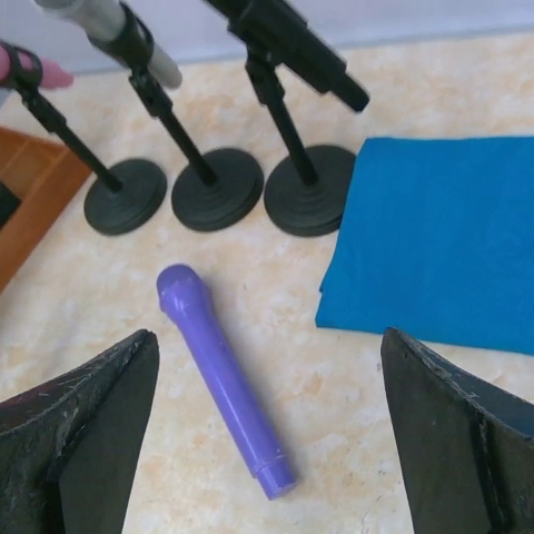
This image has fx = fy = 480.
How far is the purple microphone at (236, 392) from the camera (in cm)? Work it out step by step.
Actual size: about 22.7 cm
Opposite edges: (168, 268), (289, 489)
Apparent size = sqrt((289 - 168)^2 + (489 - 268)^2) = 252 px
Depth = focal length * actual size / apparent size = 480 * 22.7 / 252 = 43.2 cm
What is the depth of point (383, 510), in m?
0.350
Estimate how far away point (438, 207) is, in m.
0.432
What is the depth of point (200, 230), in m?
0.535
